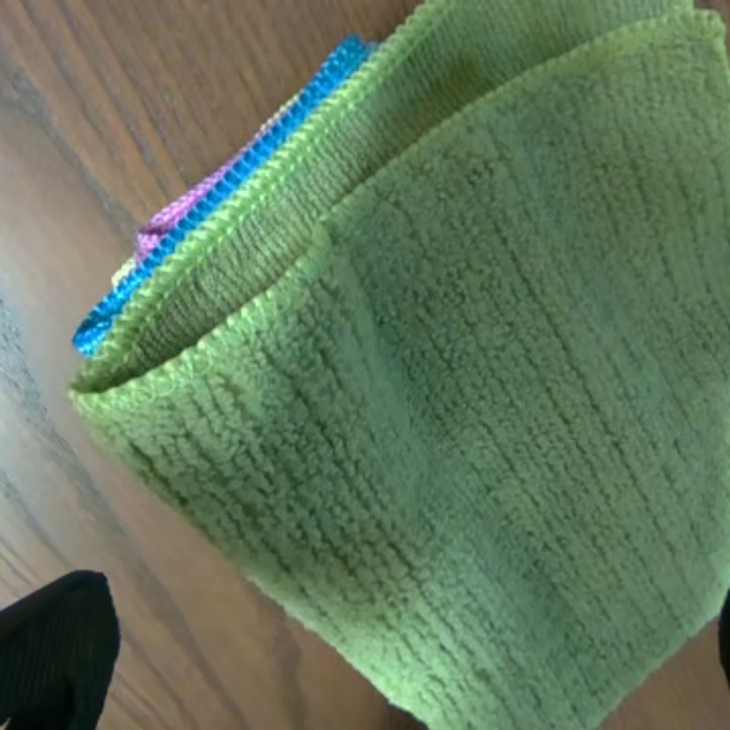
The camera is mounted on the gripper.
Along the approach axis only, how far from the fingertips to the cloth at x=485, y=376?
52mm.
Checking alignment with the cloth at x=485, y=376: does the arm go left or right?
Right.
